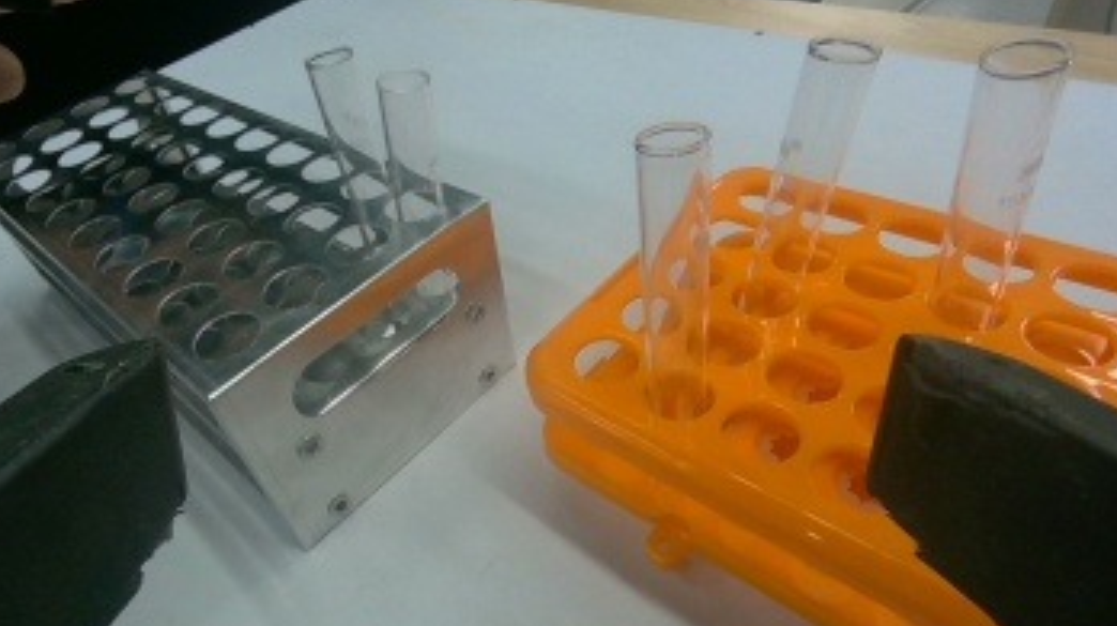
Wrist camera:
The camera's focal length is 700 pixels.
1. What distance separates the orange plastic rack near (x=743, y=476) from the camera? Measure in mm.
159 mm
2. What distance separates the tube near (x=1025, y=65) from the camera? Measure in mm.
136 mm
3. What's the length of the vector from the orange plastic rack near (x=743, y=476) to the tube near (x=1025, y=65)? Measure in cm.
9.9 cm
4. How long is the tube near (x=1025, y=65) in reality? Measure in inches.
2.8 in
